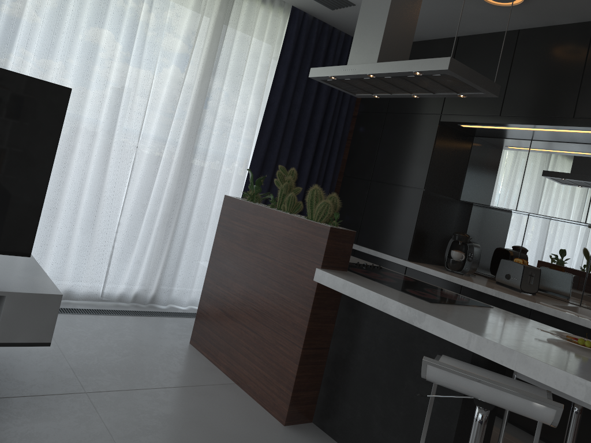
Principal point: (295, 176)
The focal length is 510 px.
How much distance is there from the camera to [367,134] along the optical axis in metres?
4.53

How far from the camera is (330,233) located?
2.43 meters

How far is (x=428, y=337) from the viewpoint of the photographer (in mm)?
2100

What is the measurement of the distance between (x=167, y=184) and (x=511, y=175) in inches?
103

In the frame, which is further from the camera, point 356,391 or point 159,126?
point 159,126

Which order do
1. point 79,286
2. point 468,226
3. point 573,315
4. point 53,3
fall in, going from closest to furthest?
point 573,315, point 53,3, point 79,286, point 468,226

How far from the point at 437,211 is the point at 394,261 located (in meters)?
0.53

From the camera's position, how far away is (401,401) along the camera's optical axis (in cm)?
214

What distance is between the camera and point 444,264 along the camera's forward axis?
12.8 feet

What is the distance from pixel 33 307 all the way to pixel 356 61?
2097 millimetres

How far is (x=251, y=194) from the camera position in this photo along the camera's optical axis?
10.2 ft

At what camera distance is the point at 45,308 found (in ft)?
6.28

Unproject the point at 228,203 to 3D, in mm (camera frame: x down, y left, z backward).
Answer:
(174, 416, -3185)

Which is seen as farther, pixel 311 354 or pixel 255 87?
pixel 255 87

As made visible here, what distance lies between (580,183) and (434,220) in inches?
41.5

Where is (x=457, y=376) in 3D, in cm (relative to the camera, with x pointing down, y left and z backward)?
(57, -46, -145)

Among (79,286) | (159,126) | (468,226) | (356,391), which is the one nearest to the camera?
(356,391)

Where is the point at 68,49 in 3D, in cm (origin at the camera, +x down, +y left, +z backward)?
(-81, 145, -326)

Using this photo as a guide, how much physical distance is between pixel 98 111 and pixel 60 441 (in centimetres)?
213

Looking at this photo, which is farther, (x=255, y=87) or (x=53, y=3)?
(x=255, y=87)

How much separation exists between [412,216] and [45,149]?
2.75 meters

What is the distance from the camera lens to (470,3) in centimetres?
335

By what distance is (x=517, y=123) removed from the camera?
11.3ft
